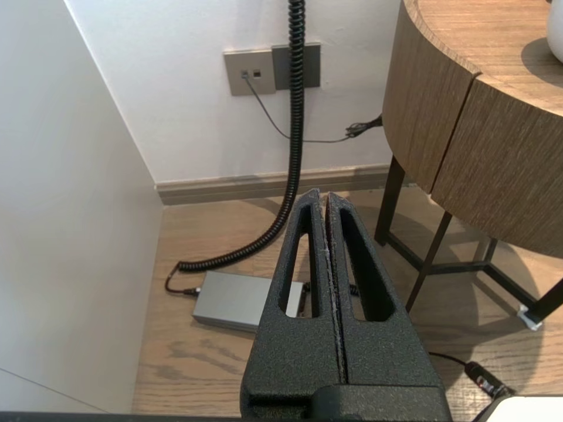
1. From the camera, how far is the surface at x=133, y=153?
About 85.4 cm.
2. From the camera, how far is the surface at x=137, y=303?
About 79.5 cm.
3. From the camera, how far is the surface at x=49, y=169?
About 53.5 cm.
